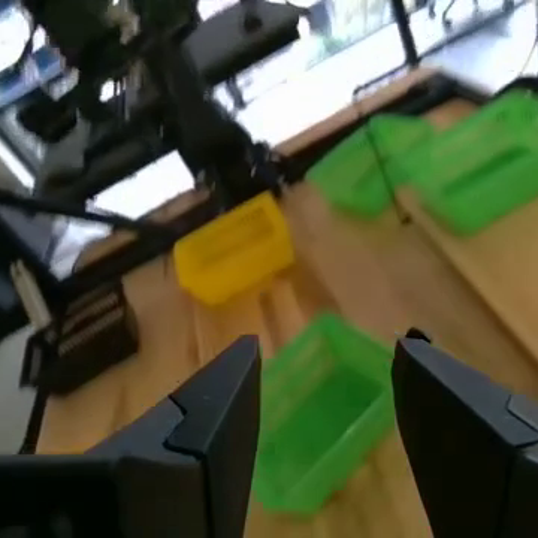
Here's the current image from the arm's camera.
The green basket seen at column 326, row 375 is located 0.367m from the end effector's fingertips.
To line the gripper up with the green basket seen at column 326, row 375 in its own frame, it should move 0.031m to the right and 0.202m down.
